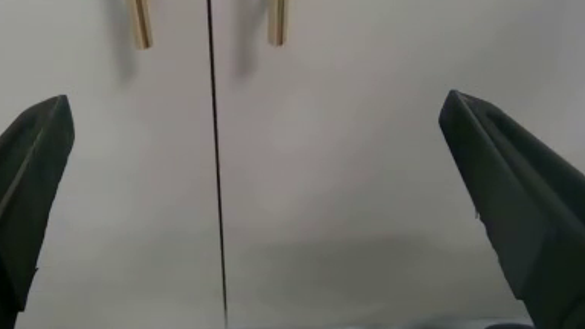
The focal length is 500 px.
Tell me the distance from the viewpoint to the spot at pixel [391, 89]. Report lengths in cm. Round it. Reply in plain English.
Estimated at 36 centimeters.
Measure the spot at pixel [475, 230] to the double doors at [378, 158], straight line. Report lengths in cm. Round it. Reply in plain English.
~17 centimeters
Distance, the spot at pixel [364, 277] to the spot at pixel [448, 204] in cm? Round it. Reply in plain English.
About 14 centimeters, straight-line.
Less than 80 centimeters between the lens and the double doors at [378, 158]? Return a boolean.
True
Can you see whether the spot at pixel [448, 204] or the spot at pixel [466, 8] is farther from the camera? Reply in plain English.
It would be the spot at pixel [448, 204].
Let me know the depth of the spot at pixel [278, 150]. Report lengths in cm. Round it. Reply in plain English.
It's about 39 centimeters away.
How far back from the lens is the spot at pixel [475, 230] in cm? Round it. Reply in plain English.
Somewhere near 52 centimeters.
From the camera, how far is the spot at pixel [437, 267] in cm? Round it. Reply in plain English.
57 centimeters from the camera.
